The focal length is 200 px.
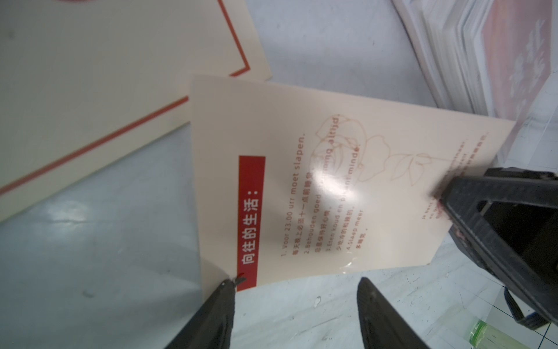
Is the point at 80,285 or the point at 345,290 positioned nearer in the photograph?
the point at 80,285

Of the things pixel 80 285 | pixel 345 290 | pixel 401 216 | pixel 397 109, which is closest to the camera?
pixel 80 285

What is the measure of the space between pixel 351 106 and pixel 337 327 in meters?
0.16

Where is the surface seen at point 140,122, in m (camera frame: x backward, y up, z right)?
(-0.060, 0.015, -0.045)

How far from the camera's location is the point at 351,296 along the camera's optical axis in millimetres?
151

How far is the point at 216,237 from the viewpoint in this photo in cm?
8.3

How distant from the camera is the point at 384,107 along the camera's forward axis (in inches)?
3.23

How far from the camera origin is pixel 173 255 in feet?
0.25

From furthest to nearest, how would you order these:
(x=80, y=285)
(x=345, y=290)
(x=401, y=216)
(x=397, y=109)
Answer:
1. (x=345, y=290)
2. (x=401, y=216)
3. (x=397, y=109)
4. (x=80, y=285)

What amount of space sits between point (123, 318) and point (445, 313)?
0.41 m

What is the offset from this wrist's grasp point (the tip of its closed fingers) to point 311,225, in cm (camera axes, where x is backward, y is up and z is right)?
(-0.5, 2.6, 1.2)

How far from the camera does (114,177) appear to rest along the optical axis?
61mm

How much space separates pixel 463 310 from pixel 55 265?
0.54 m

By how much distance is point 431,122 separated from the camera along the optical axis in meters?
0.09

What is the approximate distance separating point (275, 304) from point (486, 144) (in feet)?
0.46

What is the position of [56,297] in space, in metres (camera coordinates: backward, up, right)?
(-0.061, -0.036, -0.072)

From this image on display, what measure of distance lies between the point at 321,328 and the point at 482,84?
185 mm

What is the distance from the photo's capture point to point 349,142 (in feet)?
0.28

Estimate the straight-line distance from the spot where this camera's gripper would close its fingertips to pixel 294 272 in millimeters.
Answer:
14

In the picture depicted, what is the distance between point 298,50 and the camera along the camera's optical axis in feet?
0.26

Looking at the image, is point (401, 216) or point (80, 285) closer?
point (80, 285)

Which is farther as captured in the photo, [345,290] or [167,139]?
[345,290]

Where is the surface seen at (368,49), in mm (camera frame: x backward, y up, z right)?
(-96, 58, 40)

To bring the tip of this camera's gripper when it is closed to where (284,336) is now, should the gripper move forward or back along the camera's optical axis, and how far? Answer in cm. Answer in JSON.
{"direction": "forward", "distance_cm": 2.7}

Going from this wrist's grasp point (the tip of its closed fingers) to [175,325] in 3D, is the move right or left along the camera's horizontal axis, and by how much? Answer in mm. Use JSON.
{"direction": "left", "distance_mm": 48}

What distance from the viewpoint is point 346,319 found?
0.511 ft
